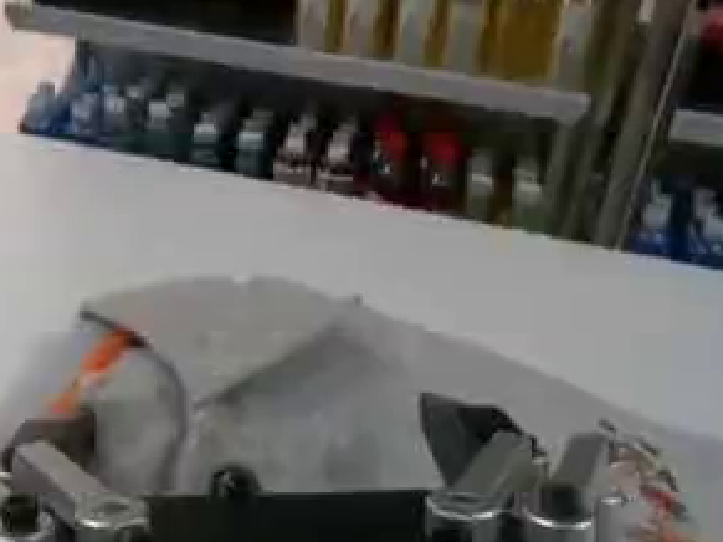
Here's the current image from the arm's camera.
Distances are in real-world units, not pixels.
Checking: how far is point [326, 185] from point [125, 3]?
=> 0.42 meters
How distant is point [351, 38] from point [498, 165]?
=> 0.34 meters
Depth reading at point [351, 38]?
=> 1.21 meters
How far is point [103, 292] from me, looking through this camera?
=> 0.36 meters
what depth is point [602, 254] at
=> 0.49 meters
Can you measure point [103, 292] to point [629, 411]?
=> 0.23 meters
